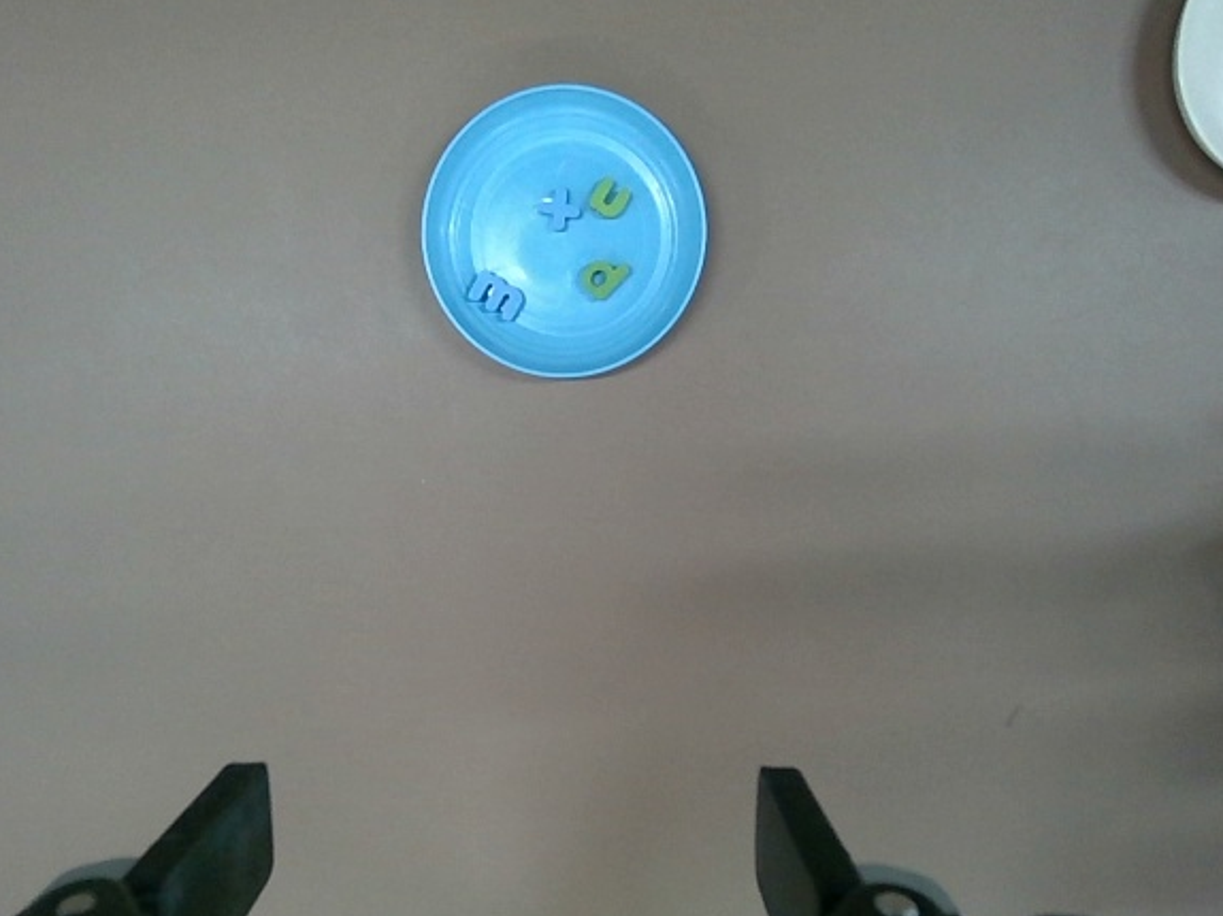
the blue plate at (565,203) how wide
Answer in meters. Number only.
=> 0.199
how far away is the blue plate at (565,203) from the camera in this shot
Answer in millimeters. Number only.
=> 591
